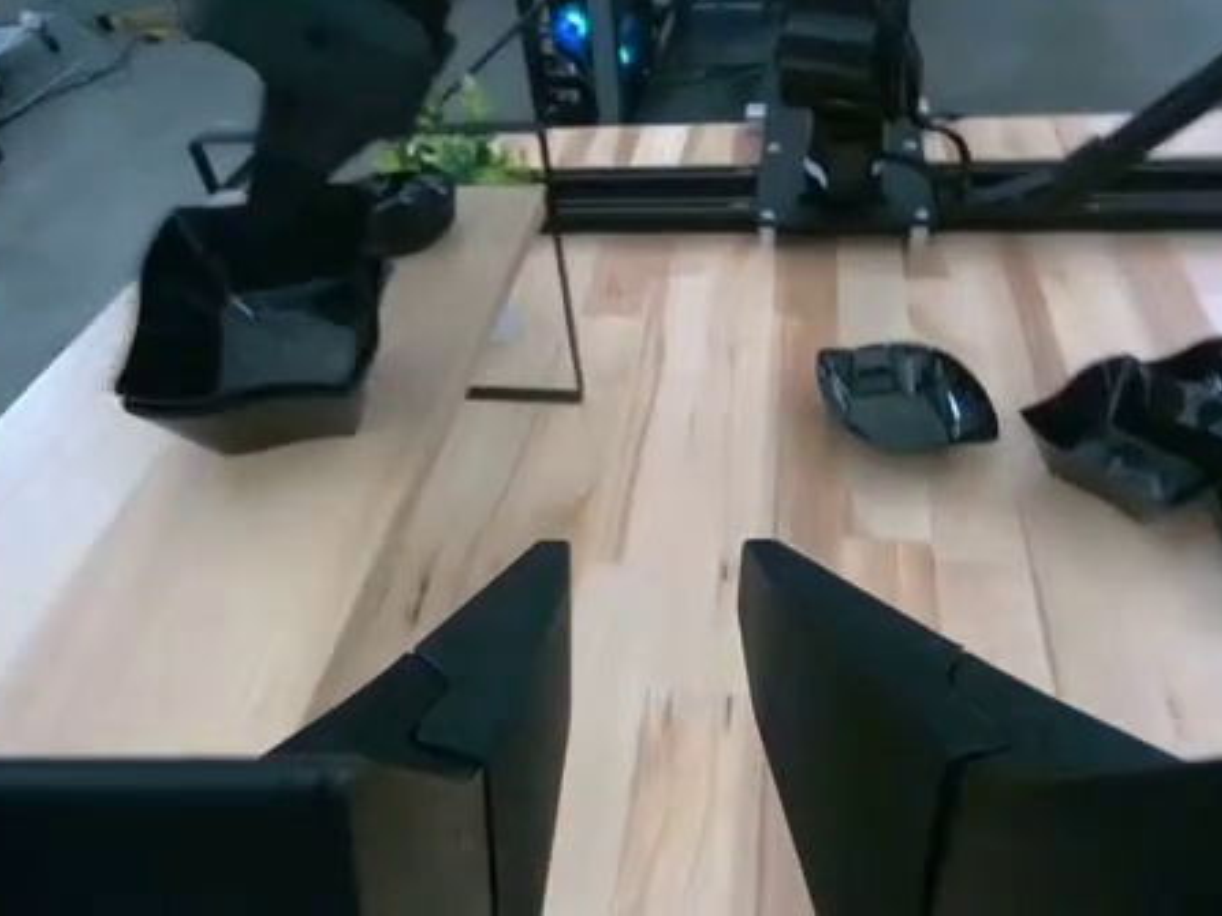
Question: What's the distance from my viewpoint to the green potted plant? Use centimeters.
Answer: 43.9 centimetres

